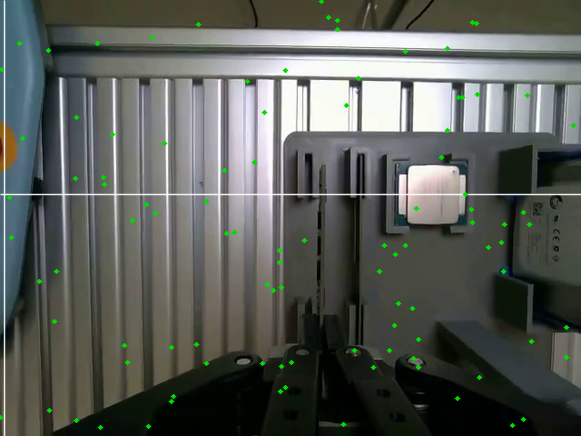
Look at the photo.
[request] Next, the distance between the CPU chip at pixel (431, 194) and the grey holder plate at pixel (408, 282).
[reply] About 6.8 cm.
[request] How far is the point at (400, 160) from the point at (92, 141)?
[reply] My estimate is 23.2 cm.
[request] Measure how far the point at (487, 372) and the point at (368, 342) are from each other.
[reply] Somewhere around 8.8 cm.
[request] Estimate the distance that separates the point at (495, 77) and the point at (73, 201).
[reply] Estimated: 33.9 cm.
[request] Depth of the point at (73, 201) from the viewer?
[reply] Its depth is about 27.2 cm.
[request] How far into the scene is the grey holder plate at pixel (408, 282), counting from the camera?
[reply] I'd estimate 27.0 cm.
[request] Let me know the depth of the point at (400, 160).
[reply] It's roughly 25.8 cm from the lens.
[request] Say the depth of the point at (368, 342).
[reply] 27.1 cm from the camera.
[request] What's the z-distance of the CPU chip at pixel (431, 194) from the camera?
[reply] 25.4 cm or so.
